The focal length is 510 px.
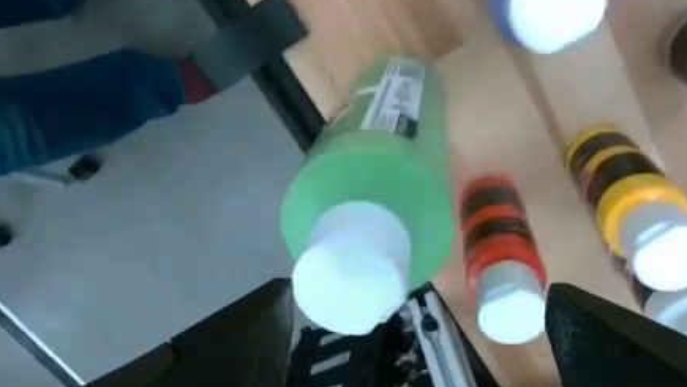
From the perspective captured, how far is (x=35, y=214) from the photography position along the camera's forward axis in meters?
1.399

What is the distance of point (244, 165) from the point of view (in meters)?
1.224

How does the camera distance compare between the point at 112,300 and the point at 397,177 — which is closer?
the point at 397,177

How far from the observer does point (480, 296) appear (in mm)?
199

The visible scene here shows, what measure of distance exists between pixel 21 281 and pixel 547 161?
164.7 centimetres

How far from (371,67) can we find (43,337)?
1725 millimetres

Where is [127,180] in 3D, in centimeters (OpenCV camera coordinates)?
(-53.0, -3.0, 130.0)

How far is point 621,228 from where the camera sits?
7.36 inches

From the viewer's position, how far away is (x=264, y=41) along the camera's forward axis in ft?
0.835

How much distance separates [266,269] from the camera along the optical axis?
1349mm

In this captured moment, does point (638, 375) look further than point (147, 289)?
No

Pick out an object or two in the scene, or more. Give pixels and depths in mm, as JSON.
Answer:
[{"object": "large green bottle", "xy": [362, 196], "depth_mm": 134}]

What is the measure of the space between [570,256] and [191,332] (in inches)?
10.01

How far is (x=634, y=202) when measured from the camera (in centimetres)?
18.7

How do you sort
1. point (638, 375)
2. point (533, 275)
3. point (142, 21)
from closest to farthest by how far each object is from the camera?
point (638, 375)
point (533, 275)
point (142, 21)

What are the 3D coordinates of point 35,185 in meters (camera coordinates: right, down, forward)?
(-0.782, -0.019, 1.355)

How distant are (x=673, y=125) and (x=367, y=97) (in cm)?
16.5

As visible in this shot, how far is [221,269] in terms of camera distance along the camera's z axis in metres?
1.374
